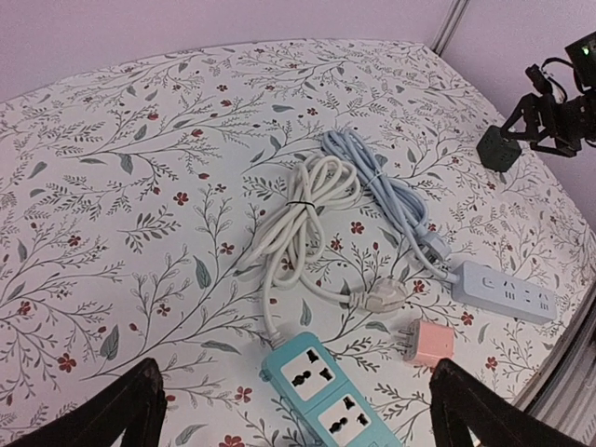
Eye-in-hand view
Q: With x right, y down, z forward as the camera axes, give the position of the blue-grey power strip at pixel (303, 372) relative to the gripper's fingertips in millimetres.
A: [6, 69, 139]
Q: What would the camera-frame (x right, y down, z forward) coordinates of the plug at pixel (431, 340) be, in millimetres, if you shifted the origin to the gripper's fingertips?
A: [129, 63, 174]
